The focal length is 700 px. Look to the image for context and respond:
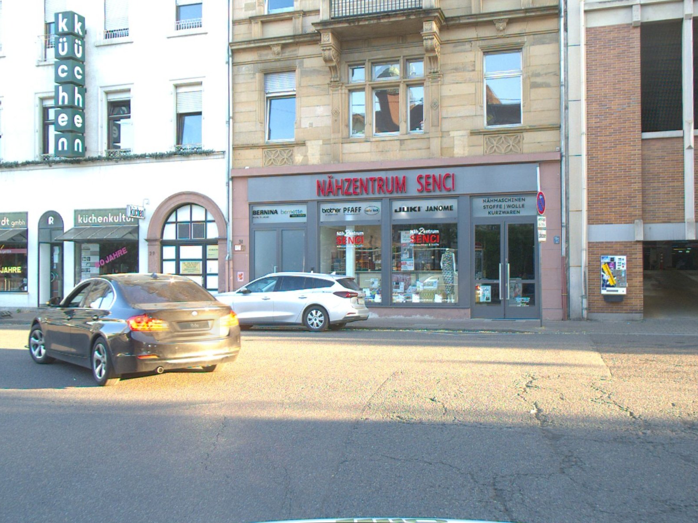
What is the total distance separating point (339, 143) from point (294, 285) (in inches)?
237

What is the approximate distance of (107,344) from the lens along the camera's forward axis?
9.08 meters

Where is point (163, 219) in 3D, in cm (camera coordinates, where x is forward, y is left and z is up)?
(2431, 638, 140)

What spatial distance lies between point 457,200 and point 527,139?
2635mm

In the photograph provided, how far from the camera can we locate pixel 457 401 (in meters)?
7.64

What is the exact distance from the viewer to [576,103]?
66.1ft

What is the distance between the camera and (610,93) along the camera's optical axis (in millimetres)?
19887

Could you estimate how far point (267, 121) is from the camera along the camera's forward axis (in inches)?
927

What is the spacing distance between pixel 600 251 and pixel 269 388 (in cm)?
1373

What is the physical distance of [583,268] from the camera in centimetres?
2004

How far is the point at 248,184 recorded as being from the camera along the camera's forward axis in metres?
23.3

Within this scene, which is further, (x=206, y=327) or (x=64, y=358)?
(x=64, y=358)

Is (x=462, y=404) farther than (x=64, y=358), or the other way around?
(x=64, y=358)

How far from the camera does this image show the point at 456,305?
21.1 meters

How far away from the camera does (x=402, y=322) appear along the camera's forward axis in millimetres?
20392

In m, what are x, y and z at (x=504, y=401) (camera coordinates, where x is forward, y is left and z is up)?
(7.65, -1.69, -1.45)

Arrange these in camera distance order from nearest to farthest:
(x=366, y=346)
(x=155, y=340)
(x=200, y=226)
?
1. (x=155, y=340)
2. (x=366, y=346)
3. (x=200, y=226)

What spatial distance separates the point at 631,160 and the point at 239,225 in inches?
482

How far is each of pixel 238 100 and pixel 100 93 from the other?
5.47 metres

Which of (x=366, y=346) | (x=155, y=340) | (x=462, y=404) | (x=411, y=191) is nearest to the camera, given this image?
(x=462, y=404)

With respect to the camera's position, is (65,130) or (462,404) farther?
(65,130)

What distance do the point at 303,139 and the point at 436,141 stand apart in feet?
14.3

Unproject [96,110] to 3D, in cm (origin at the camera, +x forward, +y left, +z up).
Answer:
(2519, 902, 514)
